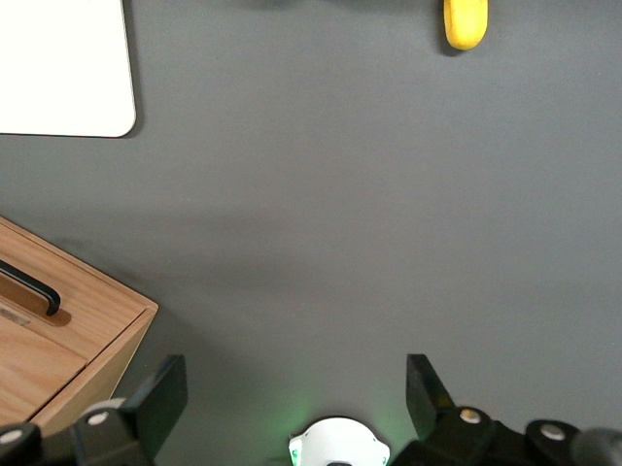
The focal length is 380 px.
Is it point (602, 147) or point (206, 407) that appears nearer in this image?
point (602, 147)

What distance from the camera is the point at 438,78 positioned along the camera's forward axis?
49.7 cm

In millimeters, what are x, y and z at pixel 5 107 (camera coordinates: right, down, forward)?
(-447, -183, 536)

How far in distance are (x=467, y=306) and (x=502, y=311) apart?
2.26 inches

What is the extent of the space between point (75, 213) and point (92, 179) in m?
0.067

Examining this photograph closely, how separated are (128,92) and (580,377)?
0.850 meters

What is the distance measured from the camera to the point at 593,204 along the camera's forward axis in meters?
0.540

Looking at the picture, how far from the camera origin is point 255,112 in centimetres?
52.3

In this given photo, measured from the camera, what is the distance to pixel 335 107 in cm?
51.5

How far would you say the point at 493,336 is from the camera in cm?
61.8

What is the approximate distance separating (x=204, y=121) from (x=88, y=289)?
311 millimetres

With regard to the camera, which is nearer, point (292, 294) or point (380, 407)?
point (292, 294)

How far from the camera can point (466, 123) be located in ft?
1.685

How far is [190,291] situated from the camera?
0.618 metres

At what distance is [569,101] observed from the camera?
1.635ft

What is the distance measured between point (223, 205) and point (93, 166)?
20.2cm

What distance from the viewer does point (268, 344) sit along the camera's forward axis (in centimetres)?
64.3

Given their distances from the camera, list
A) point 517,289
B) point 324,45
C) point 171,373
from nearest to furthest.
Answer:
point 171,373 → point 324,45 → point 517,289

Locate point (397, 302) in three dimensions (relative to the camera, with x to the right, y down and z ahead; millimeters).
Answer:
(133, 112, 606)

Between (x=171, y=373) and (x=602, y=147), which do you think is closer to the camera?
(x=171, y=373)

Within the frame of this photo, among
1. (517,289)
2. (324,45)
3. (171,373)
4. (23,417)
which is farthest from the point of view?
(517,289)

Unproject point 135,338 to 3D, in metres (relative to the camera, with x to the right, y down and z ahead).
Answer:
(-0.282, 0.165, 0.583)

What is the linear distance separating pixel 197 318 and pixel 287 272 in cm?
17.9
